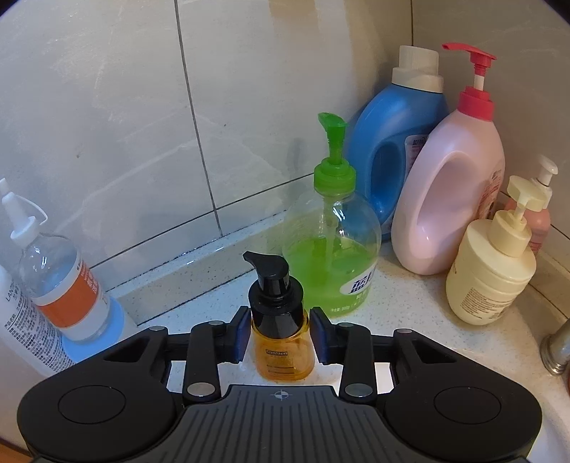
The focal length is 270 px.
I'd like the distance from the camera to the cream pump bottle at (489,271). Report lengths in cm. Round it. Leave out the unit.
16

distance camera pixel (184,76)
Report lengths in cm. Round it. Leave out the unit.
16

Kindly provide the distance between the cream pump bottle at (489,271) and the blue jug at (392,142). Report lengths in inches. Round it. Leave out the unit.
6

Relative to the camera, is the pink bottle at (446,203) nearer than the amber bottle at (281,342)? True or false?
False.

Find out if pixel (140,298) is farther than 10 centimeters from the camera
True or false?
True.

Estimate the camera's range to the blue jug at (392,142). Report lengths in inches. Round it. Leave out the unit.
9

